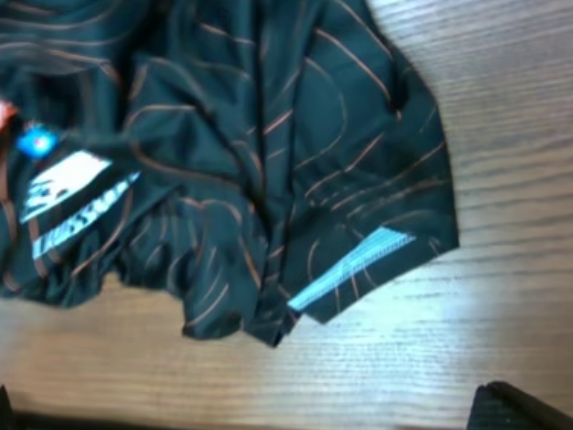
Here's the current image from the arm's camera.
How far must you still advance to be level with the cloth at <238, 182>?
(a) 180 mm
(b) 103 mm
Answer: (a)
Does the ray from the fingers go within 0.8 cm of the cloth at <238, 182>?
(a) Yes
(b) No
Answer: (b)
